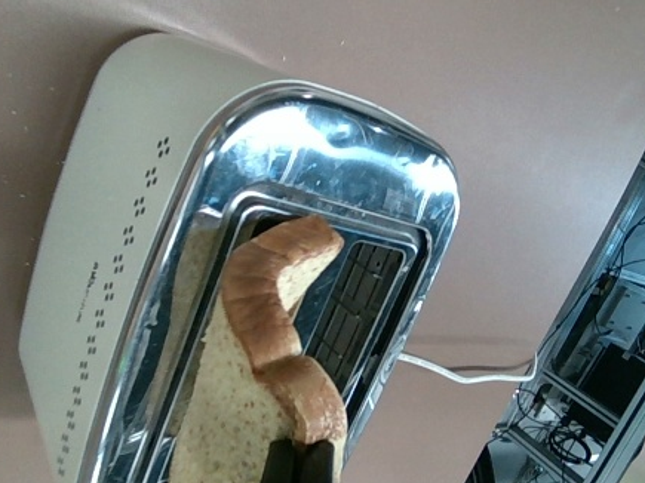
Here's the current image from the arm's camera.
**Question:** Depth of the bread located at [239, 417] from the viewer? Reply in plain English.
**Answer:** The bread located at [239, 417] appears at a camera distance of 165mm.

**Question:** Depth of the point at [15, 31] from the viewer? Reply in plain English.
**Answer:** The point at [15, 31] appears at a camera distance of 313mm.

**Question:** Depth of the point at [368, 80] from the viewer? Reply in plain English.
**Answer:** The point at [368, 80] appears at a camera distance of 449mm.

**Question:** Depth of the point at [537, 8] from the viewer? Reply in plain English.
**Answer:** The point at [537, 8] appears at a camera distance of 514mm.

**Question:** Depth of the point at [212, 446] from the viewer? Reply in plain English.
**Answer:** The point at [212, 446] appears at a camera distance of 176mm.

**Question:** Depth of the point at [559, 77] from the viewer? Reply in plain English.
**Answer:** The point at [559, 77] appears at a camera distance of 567mm.

